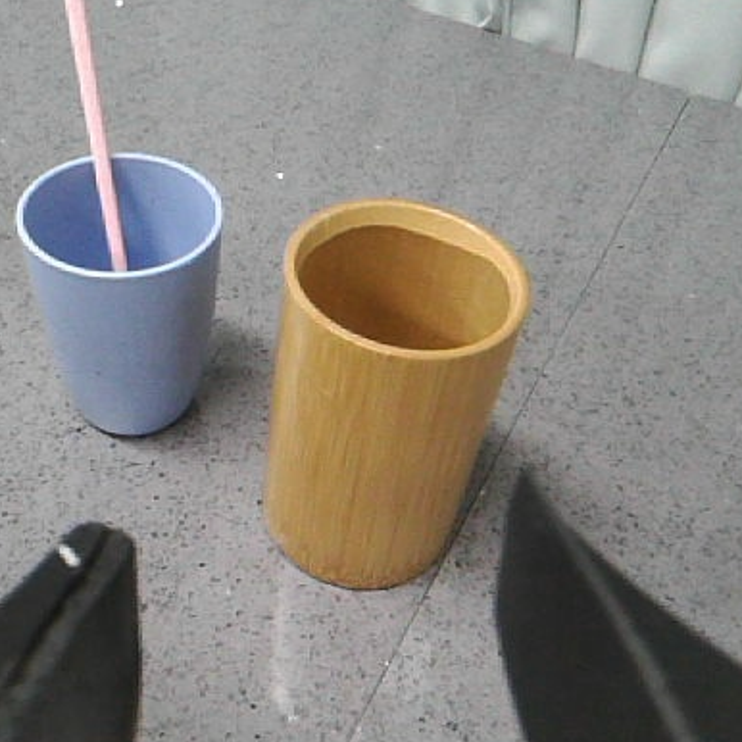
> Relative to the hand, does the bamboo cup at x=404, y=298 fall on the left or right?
Right
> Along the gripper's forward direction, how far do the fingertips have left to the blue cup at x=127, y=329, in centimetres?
Around 23.5 centimetres
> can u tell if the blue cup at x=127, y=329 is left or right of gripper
Left
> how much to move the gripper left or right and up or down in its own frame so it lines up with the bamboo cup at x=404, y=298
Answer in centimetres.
3.8 centimetres to the right; 4.7 centimetres down
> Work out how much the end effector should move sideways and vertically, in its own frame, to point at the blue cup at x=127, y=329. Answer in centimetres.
6.7 centimetres to the left; 5.6 centimetres down
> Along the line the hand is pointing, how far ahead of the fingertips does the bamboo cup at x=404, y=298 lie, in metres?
Around 0.247 metres
